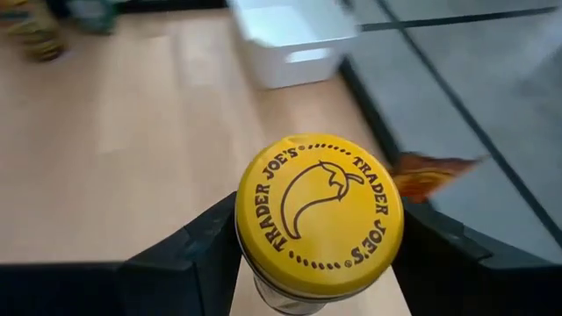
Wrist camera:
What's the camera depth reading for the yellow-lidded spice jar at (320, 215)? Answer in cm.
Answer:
around 7.6 centimetres
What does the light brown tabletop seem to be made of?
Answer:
Wood or wood-look laminate
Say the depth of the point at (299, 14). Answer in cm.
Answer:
around 49.6 centimetres
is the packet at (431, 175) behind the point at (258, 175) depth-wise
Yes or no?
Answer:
yes
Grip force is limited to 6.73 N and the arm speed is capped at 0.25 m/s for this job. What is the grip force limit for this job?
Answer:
6.73 N
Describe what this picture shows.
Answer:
A black gripper holds a container with a round yellow Trader Joe's lid above a light brown table, with a white bin and other blurry items in the background.
